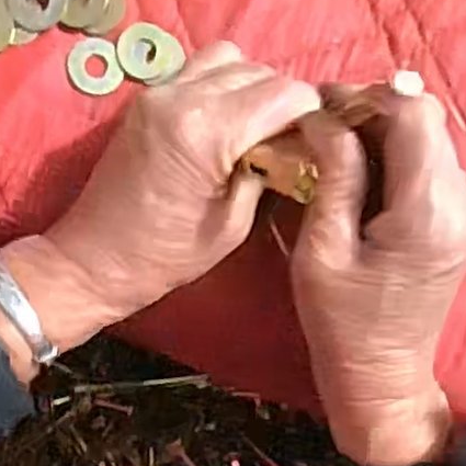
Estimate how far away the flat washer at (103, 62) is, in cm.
32.5
